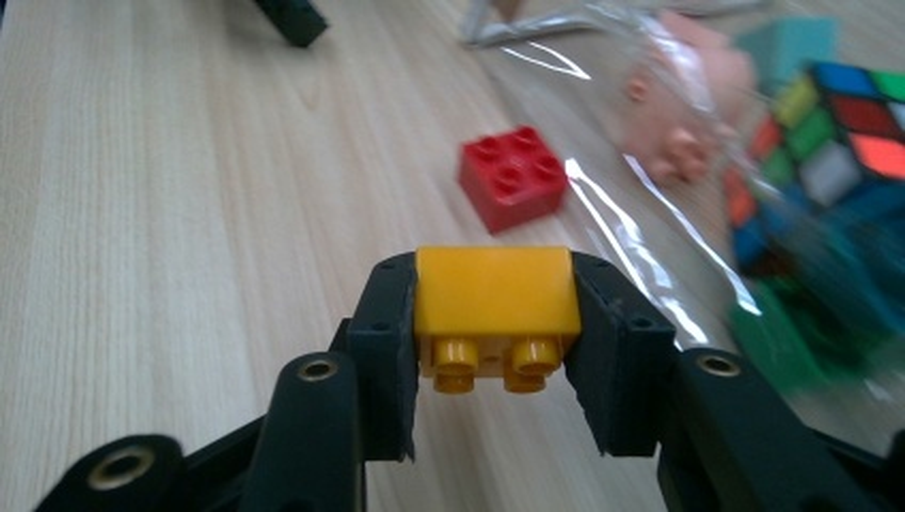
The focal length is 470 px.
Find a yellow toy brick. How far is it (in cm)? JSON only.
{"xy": [498, 318], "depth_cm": 8.6}
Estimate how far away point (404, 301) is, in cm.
7.9
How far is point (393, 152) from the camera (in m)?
0.194
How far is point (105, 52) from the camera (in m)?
0.212
